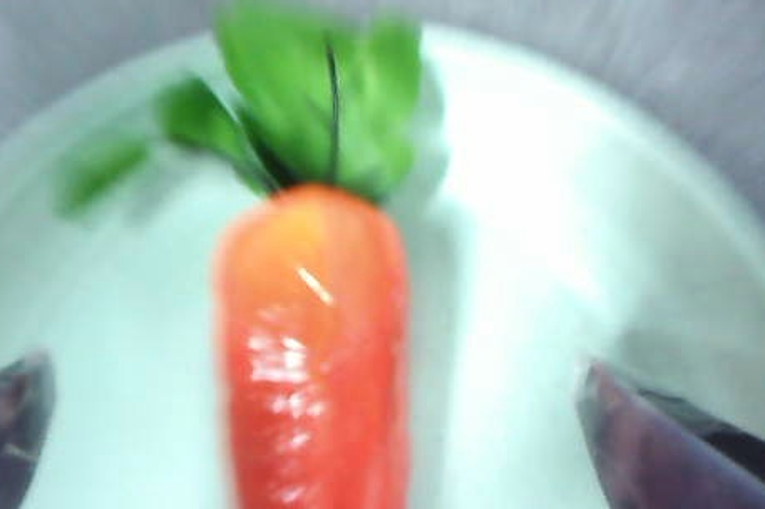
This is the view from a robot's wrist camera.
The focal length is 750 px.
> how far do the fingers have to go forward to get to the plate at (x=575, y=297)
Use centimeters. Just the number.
3.6
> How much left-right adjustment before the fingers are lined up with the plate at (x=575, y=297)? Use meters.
right 0.057
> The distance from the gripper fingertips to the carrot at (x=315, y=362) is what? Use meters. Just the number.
0.002
